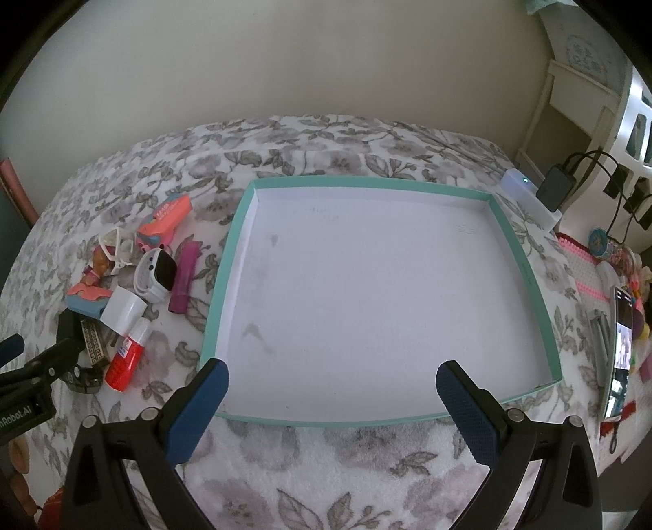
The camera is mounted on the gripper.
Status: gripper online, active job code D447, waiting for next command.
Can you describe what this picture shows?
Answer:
A gripper's dark jaws reach toward a table with a floral cloth, where an empty white tray with a teal rim sits between a cluster of small items on the left and a phone and cables on the right.
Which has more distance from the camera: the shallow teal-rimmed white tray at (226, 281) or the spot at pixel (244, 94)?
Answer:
spot at pixel (244, 94)
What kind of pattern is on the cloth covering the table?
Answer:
It has a grey floral and leaf pattern on a whitish background.
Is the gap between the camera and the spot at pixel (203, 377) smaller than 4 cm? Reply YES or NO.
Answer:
NO
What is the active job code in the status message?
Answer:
D447
